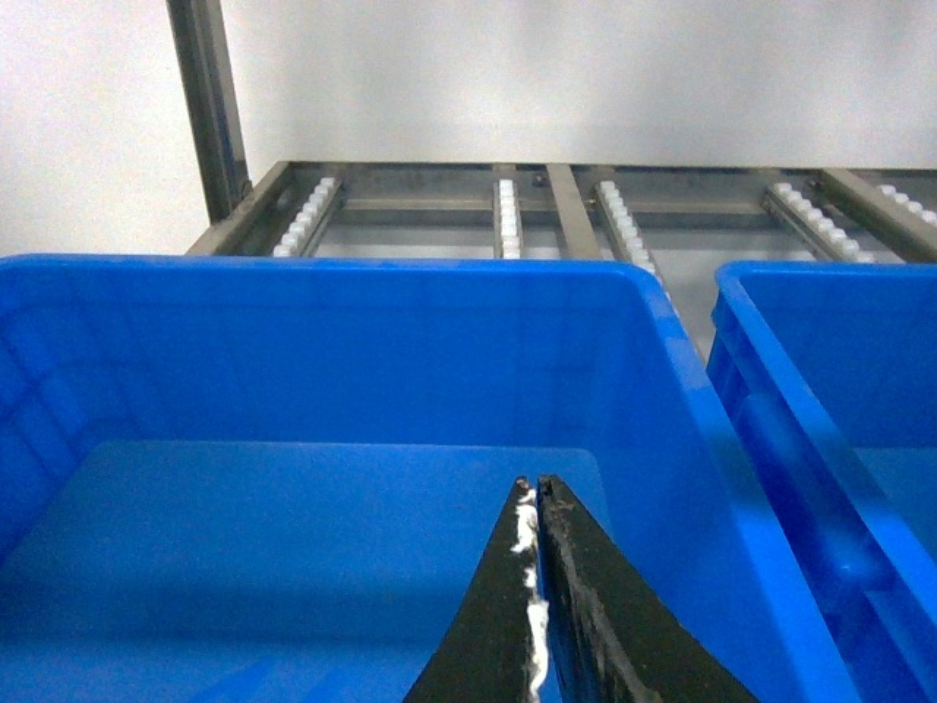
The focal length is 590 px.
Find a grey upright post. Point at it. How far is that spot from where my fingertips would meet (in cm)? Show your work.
Where the fingertips would meet: at (534, 500), depth ≈ 10.0 cm
Grey upright post: at (204, 103), depth ≈ 76.8 cm
Ahead = object depth − fingertip depth = 76.8 − 10.0 = 66.8 cm
Right of the fingertips ≈ -37.4 cm
Down from the fingertips ≈ -36.9 cm
Total distance = √(ahead² + right² + down²) = √(66.8² + (-37.4)² + (-36.9)²) = 85.0 cm
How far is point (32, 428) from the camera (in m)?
0.402
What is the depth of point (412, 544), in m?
0.401
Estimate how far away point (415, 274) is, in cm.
37.4
